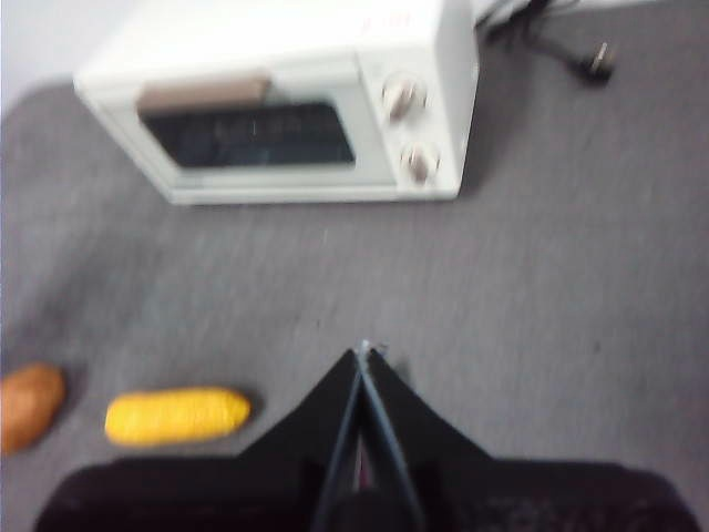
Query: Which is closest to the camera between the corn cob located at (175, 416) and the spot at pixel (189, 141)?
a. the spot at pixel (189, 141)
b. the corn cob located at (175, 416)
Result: b
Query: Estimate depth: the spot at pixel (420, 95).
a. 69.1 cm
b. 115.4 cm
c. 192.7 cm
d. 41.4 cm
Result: d
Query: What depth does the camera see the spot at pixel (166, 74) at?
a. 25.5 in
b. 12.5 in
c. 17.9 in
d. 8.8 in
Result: c
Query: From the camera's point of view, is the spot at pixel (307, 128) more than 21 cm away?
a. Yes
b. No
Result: a
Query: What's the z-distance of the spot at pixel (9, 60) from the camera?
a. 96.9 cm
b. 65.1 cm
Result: a
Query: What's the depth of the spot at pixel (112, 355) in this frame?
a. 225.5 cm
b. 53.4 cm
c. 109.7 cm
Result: b
